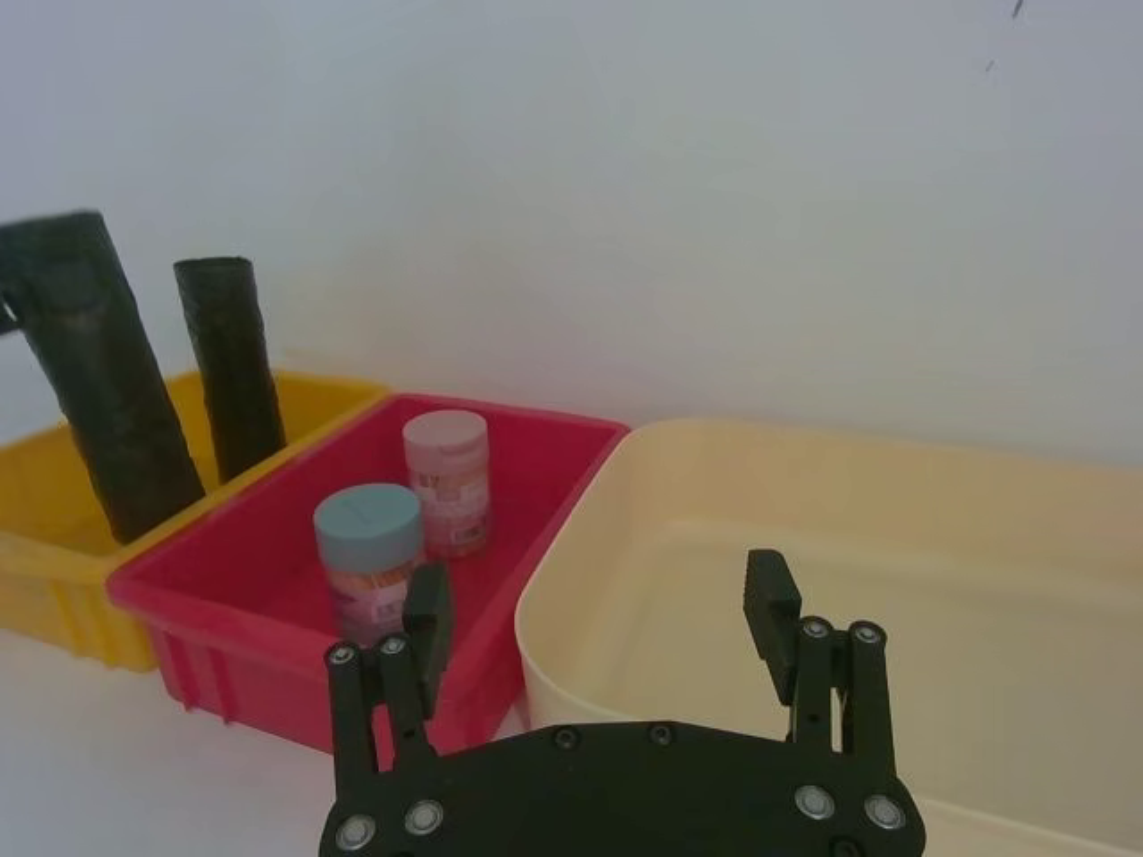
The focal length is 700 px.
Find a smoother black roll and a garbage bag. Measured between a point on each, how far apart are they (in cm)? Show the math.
Smoother black roll: pixel (233, 368), depth ~ 43.8 cm
Garbage bag: pixel (100, 391), depth ~ 34.0 cm
Difference across the image ~ 2.6 cm
Depth difference = 43.8 - 34.0 = 9.8 cm
Distance = sqrt(difference across the image**2 + depth difference**2) = sqrt(2.6**2 + 9.8**2) = 10.1 cm
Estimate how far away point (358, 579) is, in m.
0.315
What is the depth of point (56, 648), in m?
0.357
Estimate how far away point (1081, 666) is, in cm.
33.6
